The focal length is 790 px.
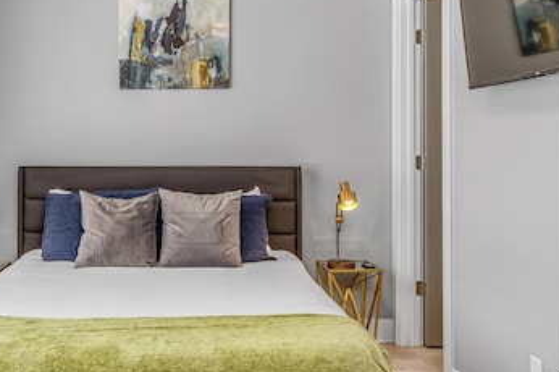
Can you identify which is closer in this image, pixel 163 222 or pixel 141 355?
pixel 141 355

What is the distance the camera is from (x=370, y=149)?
4.95m

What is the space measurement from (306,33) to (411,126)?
855 mm

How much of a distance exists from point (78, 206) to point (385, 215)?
189cm

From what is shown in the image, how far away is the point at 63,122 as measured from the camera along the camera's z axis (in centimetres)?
473

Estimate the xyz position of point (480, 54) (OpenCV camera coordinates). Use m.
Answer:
(0.80, -0.52, 3.27)

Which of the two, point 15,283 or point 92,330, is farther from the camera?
point 15,283

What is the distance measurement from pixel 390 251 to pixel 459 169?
4.05 feet

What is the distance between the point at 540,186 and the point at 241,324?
48.0 inches

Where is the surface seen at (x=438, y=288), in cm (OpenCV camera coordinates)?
(96, 62, 485)

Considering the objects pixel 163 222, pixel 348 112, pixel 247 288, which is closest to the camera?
pixel 247 288

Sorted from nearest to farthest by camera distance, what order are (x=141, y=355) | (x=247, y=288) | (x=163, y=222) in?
(x=141, y=355) → (x=247, y=288) → (x=163, y=222)

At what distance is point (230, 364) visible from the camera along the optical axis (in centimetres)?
234

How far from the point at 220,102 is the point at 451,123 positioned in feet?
4.99

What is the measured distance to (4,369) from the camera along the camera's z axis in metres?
2.26

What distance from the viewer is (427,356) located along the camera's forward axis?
4652 millimetres

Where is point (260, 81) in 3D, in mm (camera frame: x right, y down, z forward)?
(-117, -635, 4857)

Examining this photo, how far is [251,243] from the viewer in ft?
13.9

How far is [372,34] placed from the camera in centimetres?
494

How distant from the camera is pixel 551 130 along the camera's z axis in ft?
9.57

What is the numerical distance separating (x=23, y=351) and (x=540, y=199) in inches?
75.4

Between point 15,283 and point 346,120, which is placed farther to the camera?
point 346,120

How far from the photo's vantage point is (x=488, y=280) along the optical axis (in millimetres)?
3492
